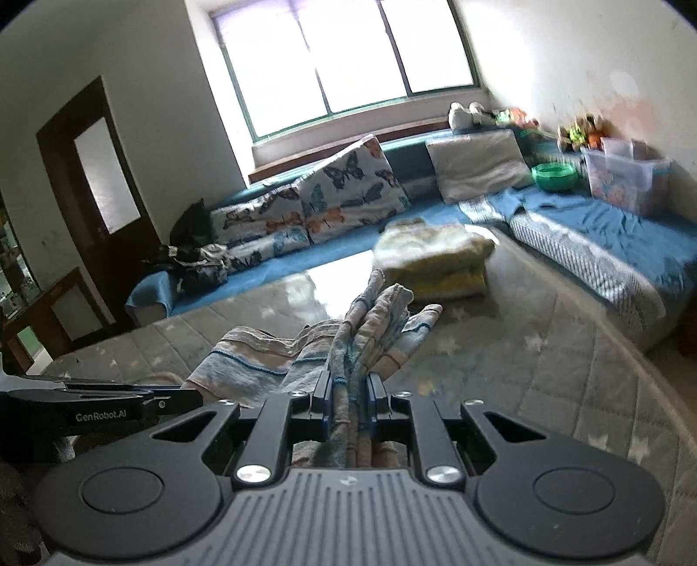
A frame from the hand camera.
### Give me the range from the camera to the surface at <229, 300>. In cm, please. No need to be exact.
58 cm

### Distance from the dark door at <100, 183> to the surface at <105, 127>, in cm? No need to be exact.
53 cm

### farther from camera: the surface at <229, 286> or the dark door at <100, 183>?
the dark door at <100, 183>

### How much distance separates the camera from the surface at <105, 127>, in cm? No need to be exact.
185 cm

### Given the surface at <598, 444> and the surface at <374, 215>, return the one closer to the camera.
the surface at <598, 444>

